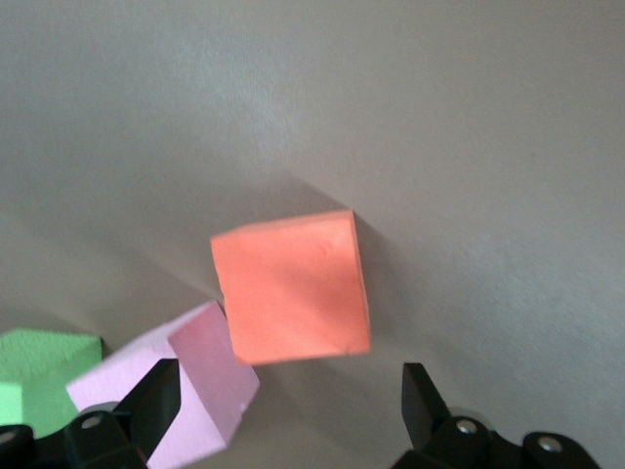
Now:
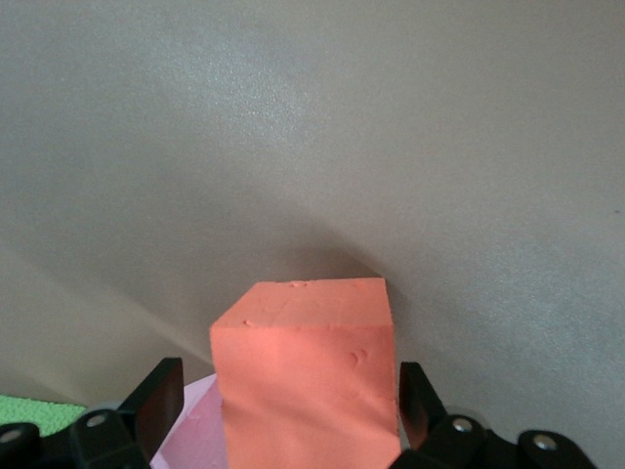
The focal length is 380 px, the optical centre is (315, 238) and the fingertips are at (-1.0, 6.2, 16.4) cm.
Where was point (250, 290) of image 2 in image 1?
[239, 226]
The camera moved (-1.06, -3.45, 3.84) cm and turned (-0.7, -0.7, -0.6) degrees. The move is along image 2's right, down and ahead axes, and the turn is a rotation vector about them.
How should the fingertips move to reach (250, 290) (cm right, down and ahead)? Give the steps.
In image 1: (239, 226)
Lens distortion: small
Corrected for the turn = (239, 226) rotated by (0.7, 0.7, 0.6) degrees = (244, 221)
Disparity in y = 221 − 290 = -69 px
Pixels from centre = 221 − 238 = -17 px
Depth = (focal length × move down − pixels from centre × move ahead) ÷ disparity = (380 × (-3.45) − (-17) × 3.84) ÷ (-69) = (-1311 − (-65.28)) ÷ (-69) = -1245.72 ÷ (-69) = 18.1 cm
Right of the camera = (x − centre x) × depth ÷ focal length = (250 − 315) × 18.1 ÷ 380 = -3.1 cm
Down from the camera = (y − centre y) × depth ÷ focal length = (290 − 238) × 18.1 ÷ 380 = 2.5 cm
From the fingertips = (right, down, depth) − fingertips = (-3.1, 2.5, 18.1) − (-1.0, 6.2, 16.4) = (-2.1, -3.7, 1.7) cm
Is that point where the fingertips would close? no
